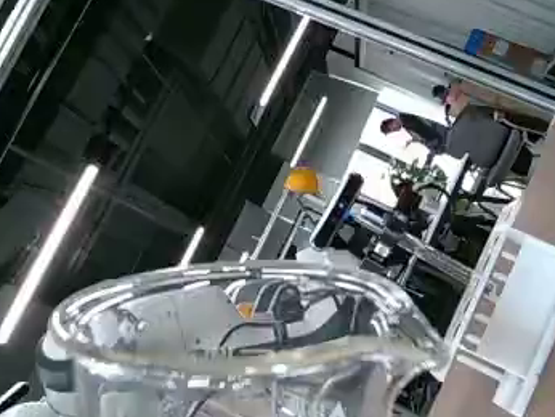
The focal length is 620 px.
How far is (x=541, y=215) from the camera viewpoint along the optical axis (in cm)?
96.2

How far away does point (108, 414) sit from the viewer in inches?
3.84

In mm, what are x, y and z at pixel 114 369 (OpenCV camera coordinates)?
(-24, 24, 95)

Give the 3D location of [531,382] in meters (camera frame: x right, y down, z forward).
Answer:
(0.272, 0.186, 0.655)

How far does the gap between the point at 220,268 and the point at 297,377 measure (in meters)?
0.050

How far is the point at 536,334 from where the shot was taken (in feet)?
2.215

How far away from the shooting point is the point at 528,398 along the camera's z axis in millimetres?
652

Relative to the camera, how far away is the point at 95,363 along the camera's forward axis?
0.097 m

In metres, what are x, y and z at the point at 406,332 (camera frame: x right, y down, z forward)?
(0.025, 0.024, 0.120)

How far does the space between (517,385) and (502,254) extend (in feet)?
0.480

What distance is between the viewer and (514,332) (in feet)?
2.242

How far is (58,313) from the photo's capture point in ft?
0.395

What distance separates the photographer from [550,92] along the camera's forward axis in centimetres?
121.6

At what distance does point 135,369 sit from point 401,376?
0.043m

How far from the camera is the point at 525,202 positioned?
44.57 inches
